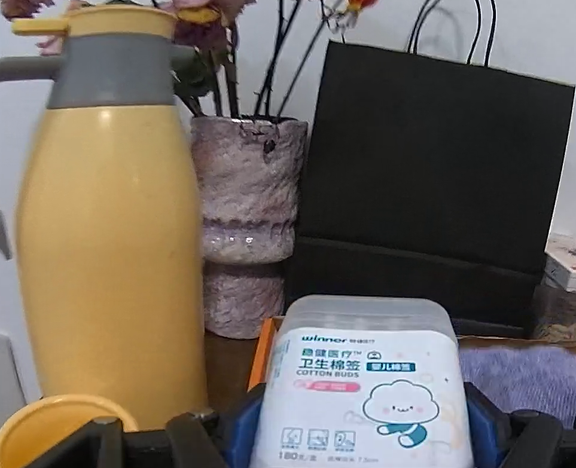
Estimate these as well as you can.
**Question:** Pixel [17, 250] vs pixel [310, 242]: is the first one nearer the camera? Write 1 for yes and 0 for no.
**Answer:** 1

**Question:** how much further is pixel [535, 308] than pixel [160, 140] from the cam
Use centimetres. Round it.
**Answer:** That's about 16 centimeters.

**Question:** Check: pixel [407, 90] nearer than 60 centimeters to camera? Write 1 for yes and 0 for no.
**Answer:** 1

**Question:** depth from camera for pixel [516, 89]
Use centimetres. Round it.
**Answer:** It's about 37 centimeters away.

